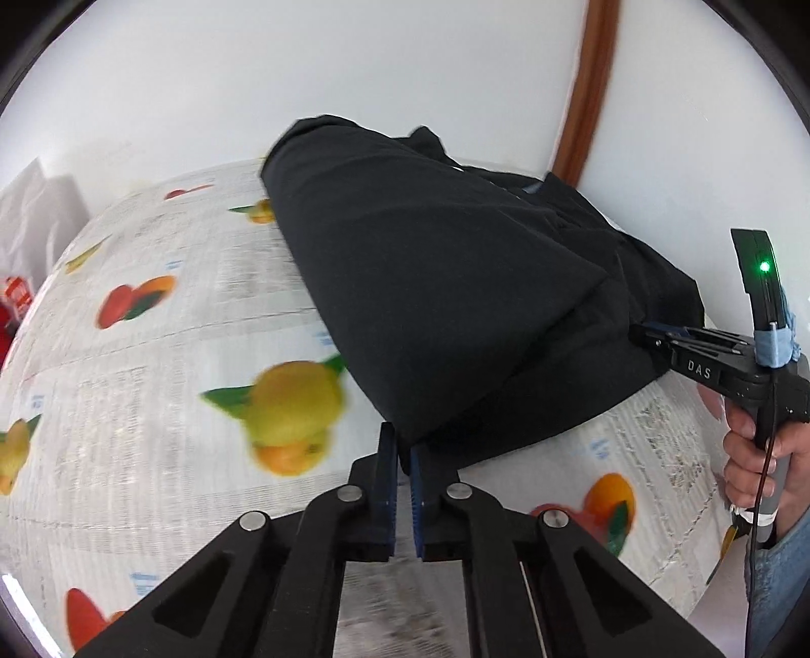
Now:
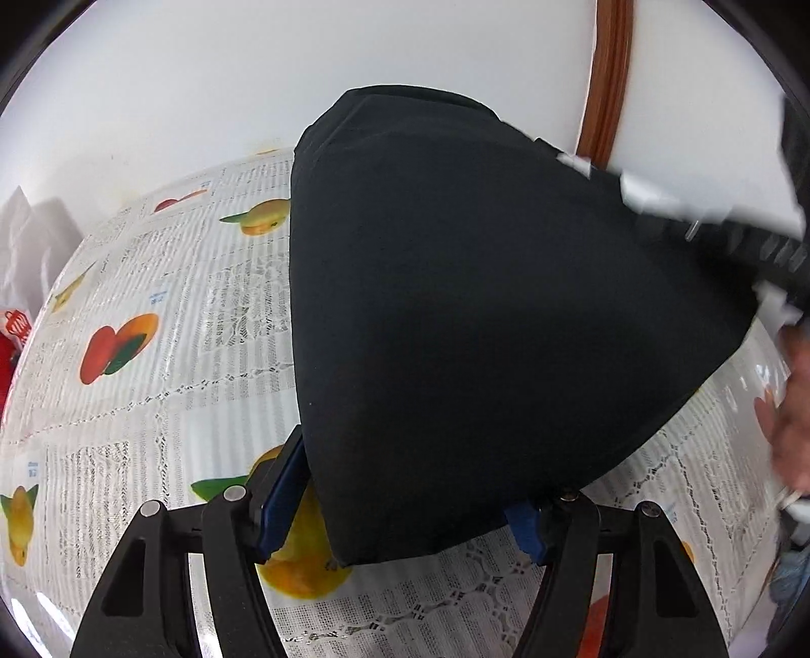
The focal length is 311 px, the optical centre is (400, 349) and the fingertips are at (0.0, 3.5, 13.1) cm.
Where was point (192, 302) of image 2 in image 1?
[205, 269]
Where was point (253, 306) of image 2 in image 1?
[260, 273]
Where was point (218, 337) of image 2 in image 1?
[229, 293]
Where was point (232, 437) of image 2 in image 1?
[240, 358]
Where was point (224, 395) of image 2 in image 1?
[235, 331]
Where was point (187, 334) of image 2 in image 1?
[201, 291]
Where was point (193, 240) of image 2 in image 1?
[204, 223]
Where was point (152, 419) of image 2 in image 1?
[168, 349]
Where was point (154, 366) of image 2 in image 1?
[170, 313]
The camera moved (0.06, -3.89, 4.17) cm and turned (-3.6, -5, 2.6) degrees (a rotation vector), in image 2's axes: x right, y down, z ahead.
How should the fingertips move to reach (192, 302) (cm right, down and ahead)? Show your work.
In image 1: (205, 269)
Lens distortion: large, but it has little effect on this depth
Without the rotation = (205, 269) rotated by (3.6, 5, -2.6) degrees = (234, 260)
Parallax in x = 234 - 192 = 42 px
Pixels from centre = 234 - 400 = -166 px
Depth = (focal length * move right - pixels from centre * move ahead) / parallax = (311 * 0.06 - (-166) * 4.17) / 42 = (18.66 - (-692.22)) / 42 = 710.88 / 42 = 16.9 cm
Right of the camera ~ -13.7 cm
Down from the camera ~ -3.1 cm
From the fingertips = (right, down, depth) - fingertips = (-13.7, -3.1, 16.9) - (0.0, 3.5, 13.1) = (-13.7, -6.6, 3.8) cm
Is that point where the fingertips would close? no
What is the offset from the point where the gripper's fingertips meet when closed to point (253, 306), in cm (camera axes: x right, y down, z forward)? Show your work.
In image 1: (260, 273)
Lens distortion: too large to triangulate
Depth ~ 16.7 cm
Right of the camera ~ -8.7 cm
Down from the camera ~ -2.5 cm
From the fingertips = (right, down, depth) - fingertips = (-8.7, -2.5, 16.7) - (0.0, 3.5, 13.1) = (-8.7, -6.0, 3.6) cm
Is that point where the fingertips would close? no
